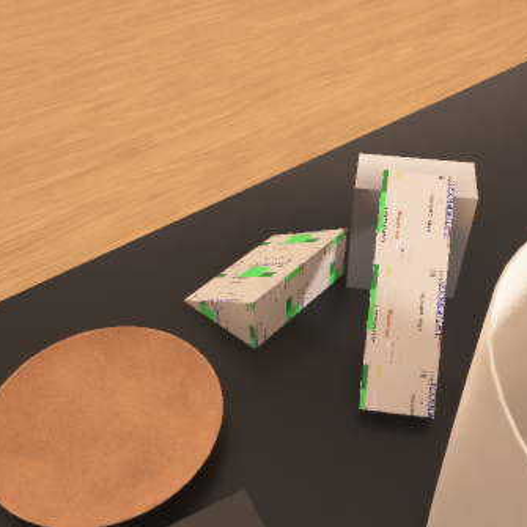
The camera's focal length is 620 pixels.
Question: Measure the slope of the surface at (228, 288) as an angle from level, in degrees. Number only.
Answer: 32

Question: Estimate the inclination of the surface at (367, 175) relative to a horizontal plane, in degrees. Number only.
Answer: 0

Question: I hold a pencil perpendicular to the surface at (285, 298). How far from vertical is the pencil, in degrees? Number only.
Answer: 90

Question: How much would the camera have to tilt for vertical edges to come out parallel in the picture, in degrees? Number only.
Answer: 42

